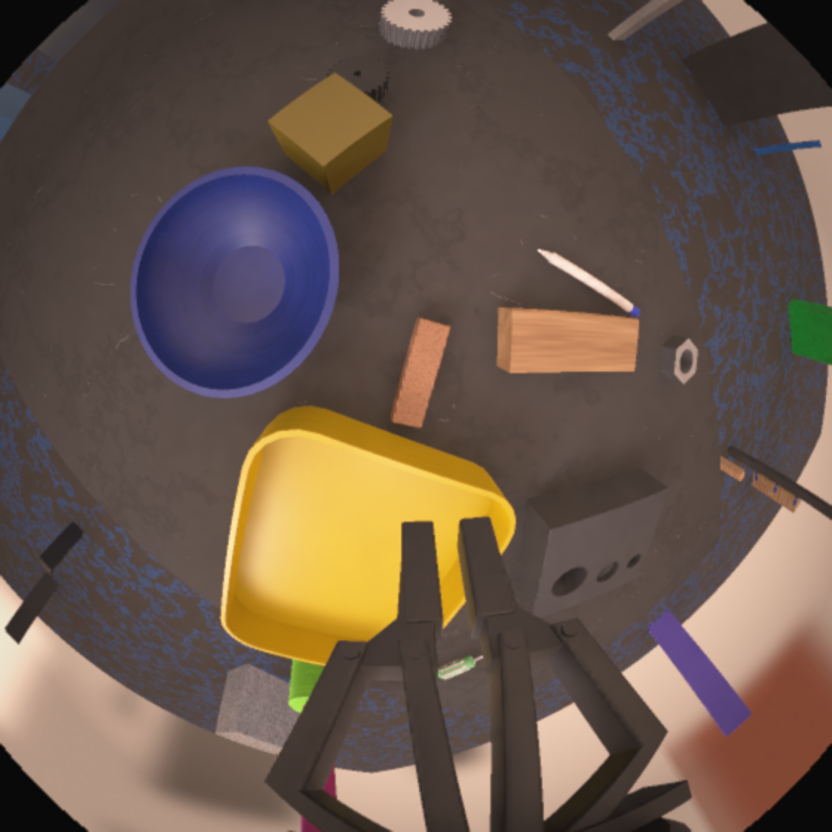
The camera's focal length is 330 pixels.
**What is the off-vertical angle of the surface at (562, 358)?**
About 90°

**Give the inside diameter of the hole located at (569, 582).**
About 0.04 m

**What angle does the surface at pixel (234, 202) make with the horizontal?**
About 52°

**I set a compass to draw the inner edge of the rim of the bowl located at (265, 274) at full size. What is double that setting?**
About 0.12 m

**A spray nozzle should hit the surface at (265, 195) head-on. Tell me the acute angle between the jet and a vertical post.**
About 58°

